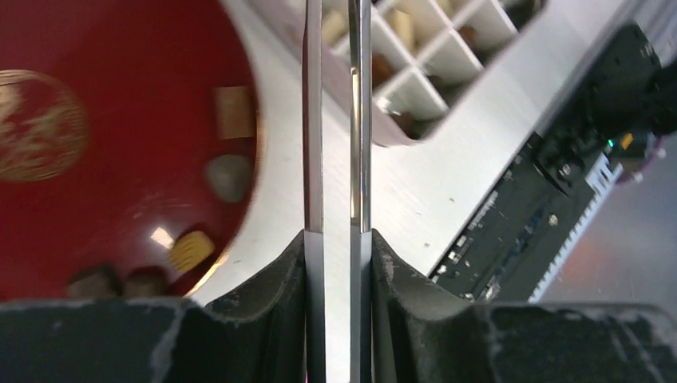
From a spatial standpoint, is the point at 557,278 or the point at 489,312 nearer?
the point at 489,312

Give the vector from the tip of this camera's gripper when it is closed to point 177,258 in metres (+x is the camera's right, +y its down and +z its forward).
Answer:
(-0.111, 0.026, 0.083)

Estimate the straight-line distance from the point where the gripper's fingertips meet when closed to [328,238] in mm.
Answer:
147

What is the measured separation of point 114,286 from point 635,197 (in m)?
0.538

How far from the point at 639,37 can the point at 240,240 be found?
47.7 centimetres

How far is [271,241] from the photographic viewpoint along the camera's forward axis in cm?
28.0

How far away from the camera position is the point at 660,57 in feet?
1.315

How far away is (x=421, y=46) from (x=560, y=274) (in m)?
0.293

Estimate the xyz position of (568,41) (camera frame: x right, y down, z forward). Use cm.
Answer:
(23.7, -16.0, 36.0)

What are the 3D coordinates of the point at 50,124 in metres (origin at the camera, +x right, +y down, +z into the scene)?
(-0.192, -0.045, 0.224)

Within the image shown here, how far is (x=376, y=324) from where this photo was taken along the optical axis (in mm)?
98

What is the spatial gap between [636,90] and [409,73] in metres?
0.231

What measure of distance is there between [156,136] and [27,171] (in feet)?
0.264

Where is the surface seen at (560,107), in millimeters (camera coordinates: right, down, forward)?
(228, -90, 360)

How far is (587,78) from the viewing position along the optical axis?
1.200 ft

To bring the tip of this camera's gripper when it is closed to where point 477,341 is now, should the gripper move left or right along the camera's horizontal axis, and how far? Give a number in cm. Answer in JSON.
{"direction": "right", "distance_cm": 1.6}

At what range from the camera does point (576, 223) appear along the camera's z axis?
0.381m

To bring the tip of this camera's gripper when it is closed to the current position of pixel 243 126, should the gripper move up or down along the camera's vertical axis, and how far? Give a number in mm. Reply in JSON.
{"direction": "up", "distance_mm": 66}

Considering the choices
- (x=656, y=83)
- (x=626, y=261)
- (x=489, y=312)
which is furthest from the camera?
(x=626, y=261)

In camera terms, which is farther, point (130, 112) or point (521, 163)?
point (521, 163)

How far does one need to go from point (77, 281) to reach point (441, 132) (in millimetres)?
306

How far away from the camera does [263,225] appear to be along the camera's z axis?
276 millimetres

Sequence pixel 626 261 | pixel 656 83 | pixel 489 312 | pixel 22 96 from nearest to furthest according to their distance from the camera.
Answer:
1. pixel 489 312
2. pixel 22 96
3. pixel 656 83
4. pixel 626 261

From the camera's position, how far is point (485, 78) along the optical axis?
0.332 m

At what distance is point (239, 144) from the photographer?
0.253 meters

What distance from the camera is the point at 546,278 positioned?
0.373m
